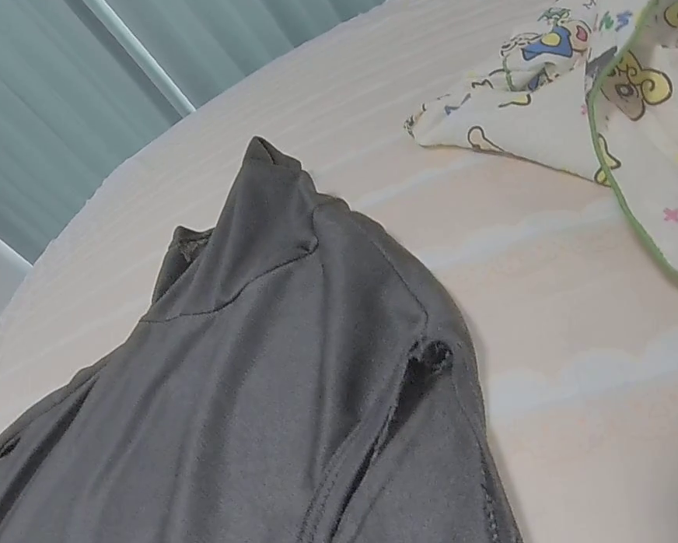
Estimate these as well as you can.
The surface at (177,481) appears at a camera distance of 15.7 cm.
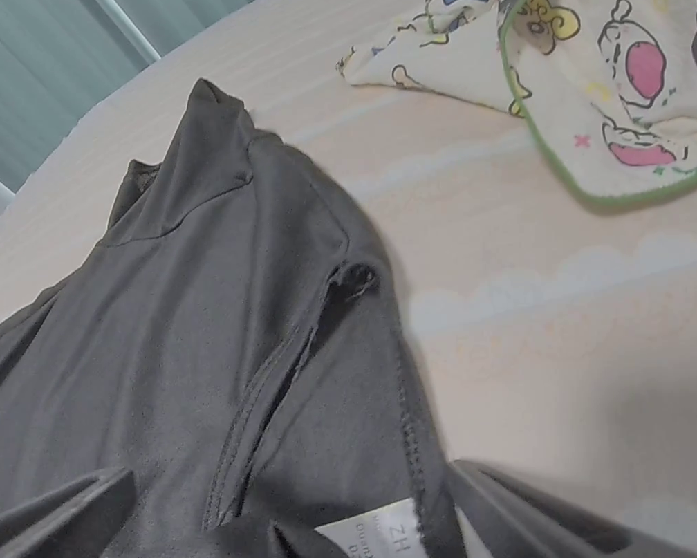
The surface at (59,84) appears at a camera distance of 127.2 cm.
